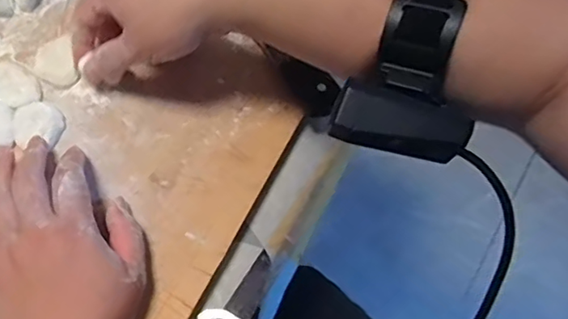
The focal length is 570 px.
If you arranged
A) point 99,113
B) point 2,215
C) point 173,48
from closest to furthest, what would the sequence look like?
point 2,215, point 173,48, point 99,113

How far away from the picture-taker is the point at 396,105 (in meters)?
0.33

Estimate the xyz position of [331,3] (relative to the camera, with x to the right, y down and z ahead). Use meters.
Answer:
(0.024, -0.088, 0.329)

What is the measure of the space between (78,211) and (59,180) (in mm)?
26

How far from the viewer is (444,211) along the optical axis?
4.341 ft

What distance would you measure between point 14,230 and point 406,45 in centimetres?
24.5

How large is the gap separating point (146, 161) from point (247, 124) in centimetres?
8.1

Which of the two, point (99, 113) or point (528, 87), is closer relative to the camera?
point (528, 87)

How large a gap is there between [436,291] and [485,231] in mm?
195

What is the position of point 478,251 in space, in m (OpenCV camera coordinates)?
(0.385, 0.190, 1.297)

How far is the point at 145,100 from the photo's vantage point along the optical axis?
0.42 meters

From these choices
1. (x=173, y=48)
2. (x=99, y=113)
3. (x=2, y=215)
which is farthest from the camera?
(x=99, y=113)

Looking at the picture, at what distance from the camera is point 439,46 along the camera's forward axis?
0.32 meters

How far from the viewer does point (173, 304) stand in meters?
0.36

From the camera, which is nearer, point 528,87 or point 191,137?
point 528,87

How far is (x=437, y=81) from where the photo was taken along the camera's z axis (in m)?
0.33

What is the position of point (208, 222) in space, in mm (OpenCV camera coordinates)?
(-54, 43, 388)

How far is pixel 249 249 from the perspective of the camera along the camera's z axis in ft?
1.33

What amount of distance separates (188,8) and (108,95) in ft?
0.38

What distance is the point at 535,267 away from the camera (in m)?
1.24

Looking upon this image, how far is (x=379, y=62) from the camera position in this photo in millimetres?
338

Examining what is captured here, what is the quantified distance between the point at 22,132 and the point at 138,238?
0.390 ft
